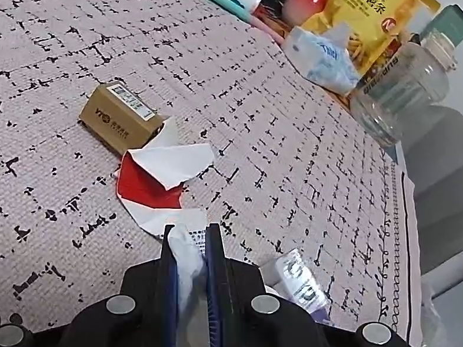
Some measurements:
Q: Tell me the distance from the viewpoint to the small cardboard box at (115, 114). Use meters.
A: 0.221 m.
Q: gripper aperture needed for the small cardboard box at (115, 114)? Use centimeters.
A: 4.6 cm.
